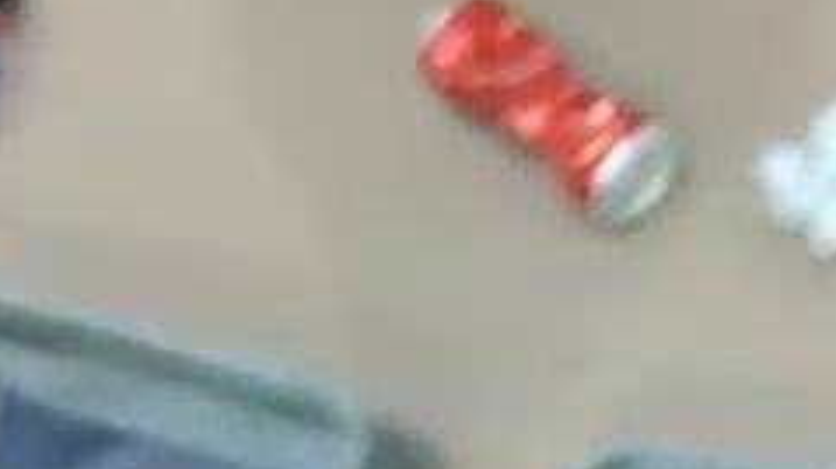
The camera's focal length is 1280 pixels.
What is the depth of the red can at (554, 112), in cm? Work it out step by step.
Real size ≈ 13.4 cm
Edges: (438, 18), (661, 199)
Size in the image = √((661 − 438)² + (199 − 18)²) = 287 px
Distance = focal length × real size ÷ size in the image = 1280 × 13.4 ÷ 287 = 59.8 cm
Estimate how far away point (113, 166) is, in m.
0.697
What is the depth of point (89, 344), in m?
0.590
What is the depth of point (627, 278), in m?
0.561
